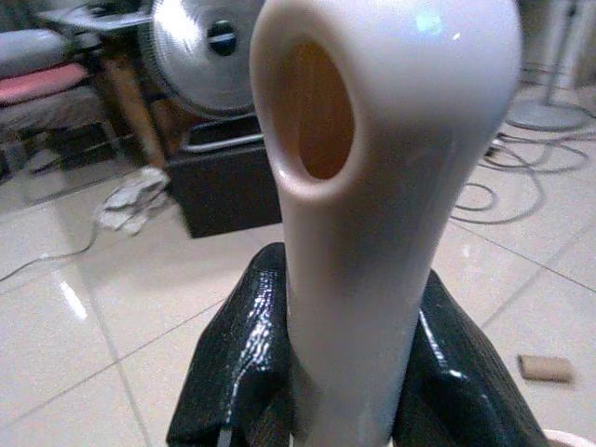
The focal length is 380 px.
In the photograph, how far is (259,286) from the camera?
6.7 centimetres

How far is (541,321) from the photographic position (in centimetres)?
87.4

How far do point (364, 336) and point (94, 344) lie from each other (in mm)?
1087

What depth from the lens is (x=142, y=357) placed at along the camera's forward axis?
36.10 inches

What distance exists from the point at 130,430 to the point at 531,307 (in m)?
0.941

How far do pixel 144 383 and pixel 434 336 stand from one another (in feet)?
3.138

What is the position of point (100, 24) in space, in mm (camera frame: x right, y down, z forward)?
(-568, -566, 1064)

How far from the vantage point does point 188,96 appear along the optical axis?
103.9 centimetres

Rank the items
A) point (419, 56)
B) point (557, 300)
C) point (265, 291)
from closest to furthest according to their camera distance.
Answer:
point (419, 56), point (265, 291), point (557, 300)

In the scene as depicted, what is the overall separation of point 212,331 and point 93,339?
1079mm

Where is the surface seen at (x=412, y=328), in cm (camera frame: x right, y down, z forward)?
(1.7, 1.6, 5.8)

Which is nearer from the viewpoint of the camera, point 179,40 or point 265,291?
point 265,291

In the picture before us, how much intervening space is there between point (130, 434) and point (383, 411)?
90.6cm

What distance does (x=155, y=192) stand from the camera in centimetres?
137.7

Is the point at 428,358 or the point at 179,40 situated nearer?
the point at 428,358

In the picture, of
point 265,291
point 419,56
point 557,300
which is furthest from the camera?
point 557,300

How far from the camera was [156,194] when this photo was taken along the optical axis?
4.549 feet

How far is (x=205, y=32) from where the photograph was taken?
0.997 m

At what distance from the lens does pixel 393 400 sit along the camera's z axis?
0.208 ft

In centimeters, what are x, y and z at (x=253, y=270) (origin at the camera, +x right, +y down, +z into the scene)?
(-0.9, 0.9, 7.2)

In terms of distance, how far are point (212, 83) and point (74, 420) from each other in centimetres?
87.5

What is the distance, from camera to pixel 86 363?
0.918 metres

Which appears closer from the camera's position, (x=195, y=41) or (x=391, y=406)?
(x=391, y=406)
